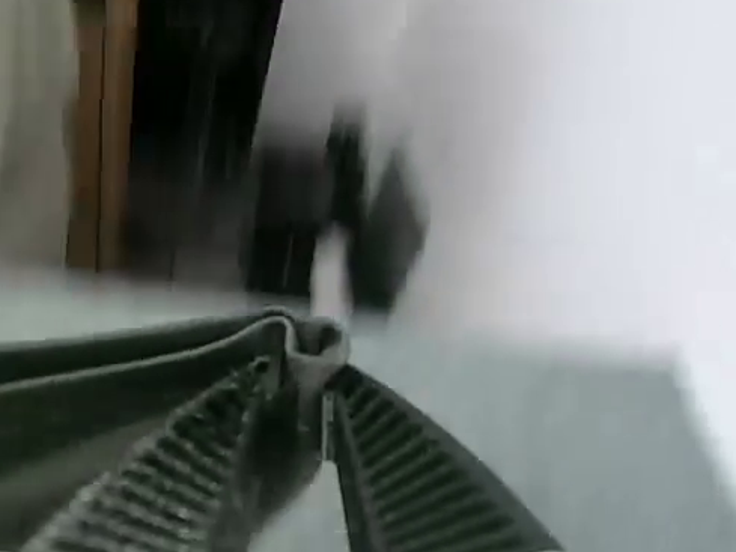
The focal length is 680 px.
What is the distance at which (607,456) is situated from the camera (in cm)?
53.4

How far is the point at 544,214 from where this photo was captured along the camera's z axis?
2.811 feet

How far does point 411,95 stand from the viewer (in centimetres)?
123.5

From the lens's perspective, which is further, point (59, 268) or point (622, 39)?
point (59, 268)

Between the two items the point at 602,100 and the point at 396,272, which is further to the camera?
the point at 396,272

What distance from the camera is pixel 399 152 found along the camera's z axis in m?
1.299

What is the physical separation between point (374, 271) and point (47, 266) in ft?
1.997

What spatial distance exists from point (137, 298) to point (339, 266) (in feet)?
2.804

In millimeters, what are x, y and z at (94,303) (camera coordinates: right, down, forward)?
(-204, 20, 506)

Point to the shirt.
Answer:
(44,388)

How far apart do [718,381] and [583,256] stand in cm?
22.4

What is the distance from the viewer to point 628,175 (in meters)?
0.716

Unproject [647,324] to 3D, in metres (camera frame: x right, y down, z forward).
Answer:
(0.277, 0.047, 0.689)

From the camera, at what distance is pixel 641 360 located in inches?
24.15

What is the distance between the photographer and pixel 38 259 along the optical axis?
1.004 m

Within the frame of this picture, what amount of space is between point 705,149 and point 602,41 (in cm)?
19.7

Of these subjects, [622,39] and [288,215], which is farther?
[288,215]

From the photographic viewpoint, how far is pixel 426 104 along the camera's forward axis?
117.6cm
